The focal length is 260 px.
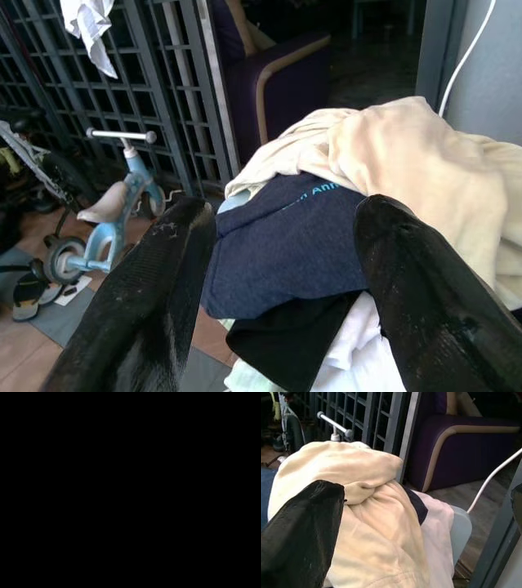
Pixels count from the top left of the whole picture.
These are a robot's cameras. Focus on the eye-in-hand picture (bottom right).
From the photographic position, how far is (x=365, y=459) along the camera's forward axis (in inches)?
12.67

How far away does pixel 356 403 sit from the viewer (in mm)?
1414

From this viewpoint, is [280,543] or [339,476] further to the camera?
[339,476]

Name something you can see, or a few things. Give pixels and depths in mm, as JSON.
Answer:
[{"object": "cream garment", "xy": [359, 515], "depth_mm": 275}]

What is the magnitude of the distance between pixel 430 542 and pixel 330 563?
317 millimetres

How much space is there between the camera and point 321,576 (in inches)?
3.48

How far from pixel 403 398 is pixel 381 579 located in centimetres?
107.9

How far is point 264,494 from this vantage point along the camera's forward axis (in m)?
0.330

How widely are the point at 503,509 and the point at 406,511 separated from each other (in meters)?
0.601

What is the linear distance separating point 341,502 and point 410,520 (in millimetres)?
212

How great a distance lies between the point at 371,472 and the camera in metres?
0.315

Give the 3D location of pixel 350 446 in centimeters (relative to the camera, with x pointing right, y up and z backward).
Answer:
(-5.5, 5.8, -34.7)

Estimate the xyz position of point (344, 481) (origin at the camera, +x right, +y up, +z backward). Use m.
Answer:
(-0.052, 0.009, -0.286)

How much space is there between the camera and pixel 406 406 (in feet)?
4.169

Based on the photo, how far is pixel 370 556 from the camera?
0.794 feet

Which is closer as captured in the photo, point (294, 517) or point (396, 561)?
point (294, 517)

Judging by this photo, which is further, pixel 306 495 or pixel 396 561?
pixel 396 561

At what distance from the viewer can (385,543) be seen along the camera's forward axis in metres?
0.252
